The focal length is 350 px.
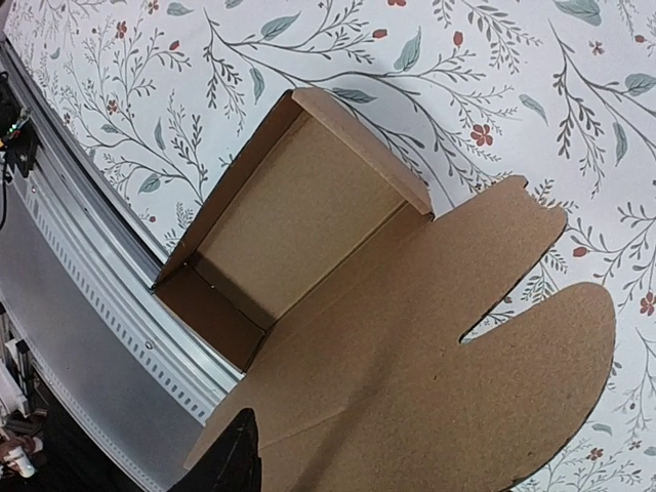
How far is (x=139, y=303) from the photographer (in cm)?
33.6

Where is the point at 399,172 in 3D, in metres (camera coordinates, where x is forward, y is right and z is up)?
(0.185, 0.038, 0.039)

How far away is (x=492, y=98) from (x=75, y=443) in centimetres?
110.4

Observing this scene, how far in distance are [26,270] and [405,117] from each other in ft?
2.007

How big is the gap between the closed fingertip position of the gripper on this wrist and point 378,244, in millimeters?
134

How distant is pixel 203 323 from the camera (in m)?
0.256

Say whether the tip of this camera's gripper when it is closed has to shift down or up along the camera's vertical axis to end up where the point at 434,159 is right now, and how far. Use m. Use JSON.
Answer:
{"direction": "up", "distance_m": 0.105}

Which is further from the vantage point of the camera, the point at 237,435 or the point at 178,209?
the point at 178,209

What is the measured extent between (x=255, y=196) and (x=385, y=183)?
95 mm

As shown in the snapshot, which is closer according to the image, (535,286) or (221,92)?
(535,286)

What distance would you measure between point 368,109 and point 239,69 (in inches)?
4.00

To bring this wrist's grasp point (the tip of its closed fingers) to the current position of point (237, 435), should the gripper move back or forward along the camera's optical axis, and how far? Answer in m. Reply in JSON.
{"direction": "back", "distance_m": 0.018}

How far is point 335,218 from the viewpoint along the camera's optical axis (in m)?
0.237

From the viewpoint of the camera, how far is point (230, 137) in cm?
24.7

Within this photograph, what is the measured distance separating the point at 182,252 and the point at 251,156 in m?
0.100

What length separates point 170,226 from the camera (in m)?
0.289

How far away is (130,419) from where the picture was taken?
1.429 ft

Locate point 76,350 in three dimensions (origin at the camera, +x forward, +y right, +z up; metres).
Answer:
(0.432, -0.398, -0.167)

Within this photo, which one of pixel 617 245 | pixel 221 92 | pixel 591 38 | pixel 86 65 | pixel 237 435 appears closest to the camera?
pixel 237 435

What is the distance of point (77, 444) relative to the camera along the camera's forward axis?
660 millimetres

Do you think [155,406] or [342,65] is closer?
[342,65]

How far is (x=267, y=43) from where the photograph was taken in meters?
0.217

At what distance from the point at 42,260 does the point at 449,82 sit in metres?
0.554

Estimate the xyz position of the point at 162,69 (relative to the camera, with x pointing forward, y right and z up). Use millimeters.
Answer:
(248, -142, 148)

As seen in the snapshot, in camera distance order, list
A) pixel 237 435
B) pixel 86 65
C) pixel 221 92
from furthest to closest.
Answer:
pixel 86 65 > pixel 221 92 > pixel 237 435

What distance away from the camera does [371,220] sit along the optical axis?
229mm

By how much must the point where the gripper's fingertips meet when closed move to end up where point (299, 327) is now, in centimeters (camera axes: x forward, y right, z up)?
(13.3, -2.1, -0.3)
